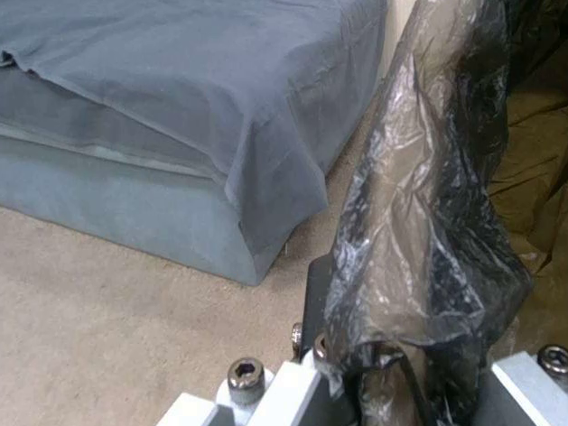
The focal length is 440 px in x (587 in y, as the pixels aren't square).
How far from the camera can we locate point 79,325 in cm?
78.6

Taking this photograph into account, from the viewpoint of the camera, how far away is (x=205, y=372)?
685 mm

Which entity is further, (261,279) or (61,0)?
(61,0)

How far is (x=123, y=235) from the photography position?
0.917 metres

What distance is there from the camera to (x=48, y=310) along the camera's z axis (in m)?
0.818

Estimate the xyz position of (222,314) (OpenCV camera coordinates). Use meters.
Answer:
(-0.100, 0.128, 0.762)

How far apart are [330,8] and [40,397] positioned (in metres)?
0.690

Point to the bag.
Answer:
(432, 180)

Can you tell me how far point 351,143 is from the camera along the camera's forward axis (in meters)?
1.098

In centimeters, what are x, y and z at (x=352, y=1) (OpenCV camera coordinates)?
(14.4, -33.1, 91.3)

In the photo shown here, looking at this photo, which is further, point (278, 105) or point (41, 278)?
point (41, 278)

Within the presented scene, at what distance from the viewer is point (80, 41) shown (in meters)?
0.816

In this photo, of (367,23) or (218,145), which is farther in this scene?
(367,23)

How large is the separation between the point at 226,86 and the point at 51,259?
50.6cm

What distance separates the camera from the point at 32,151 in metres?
0.927

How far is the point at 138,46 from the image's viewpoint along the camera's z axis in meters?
0.771

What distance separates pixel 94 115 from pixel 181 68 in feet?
0.538

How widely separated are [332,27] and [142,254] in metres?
0.491
